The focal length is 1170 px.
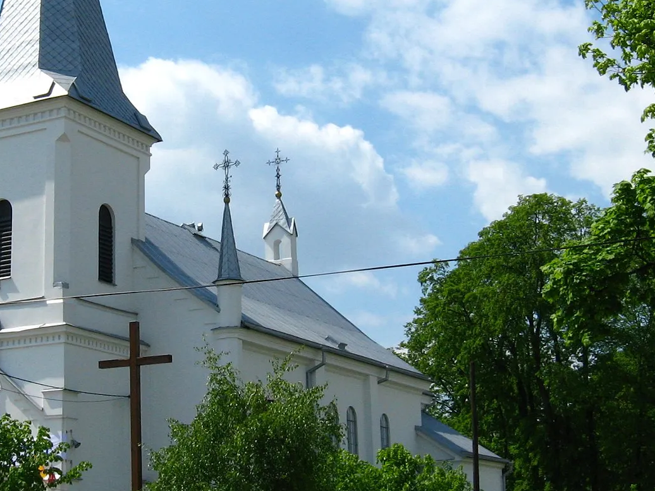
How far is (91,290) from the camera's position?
31.3m

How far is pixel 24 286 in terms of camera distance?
3049cm

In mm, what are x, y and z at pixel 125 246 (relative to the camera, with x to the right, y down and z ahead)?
(-5762, 38, 33138)

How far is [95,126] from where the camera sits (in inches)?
1264

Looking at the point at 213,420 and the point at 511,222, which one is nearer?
the point at 213,420

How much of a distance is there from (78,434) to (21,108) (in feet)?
29.1

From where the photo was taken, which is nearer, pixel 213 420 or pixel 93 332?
pixel 213 420

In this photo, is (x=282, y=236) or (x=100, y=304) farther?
(x=282, y=236)

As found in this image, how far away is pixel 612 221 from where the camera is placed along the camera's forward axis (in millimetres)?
15902

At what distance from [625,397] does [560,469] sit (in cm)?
420

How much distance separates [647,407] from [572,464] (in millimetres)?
4242

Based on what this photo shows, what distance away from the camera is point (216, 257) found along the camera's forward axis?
39.8 metres

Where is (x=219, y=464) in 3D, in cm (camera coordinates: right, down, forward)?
(-173, 346, 1867)

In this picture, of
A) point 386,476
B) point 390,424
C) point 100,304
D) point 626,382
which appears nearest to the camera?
point 386,476

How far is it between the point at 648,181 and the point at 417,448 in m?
30.6

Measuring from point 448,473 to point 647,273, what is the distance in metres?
14.1

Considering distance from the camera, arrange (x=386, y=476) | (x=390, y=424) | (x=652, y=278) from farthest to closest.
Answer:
(x=390, y=424) > (x=386, y=476) > (x=652, y=278)

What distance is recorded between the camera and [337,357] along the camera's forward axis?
1508 inches

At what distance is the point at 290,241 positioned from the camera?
168 ft

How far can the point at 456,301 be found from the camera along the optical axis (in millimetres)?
50821

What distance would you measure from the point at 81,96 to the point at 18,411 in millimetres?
8506

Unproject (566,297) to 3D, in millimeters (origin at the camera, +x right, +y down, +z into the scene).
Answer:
(3142, 676, 15784)

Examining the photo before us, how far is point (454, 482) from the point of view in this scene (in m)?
27.8
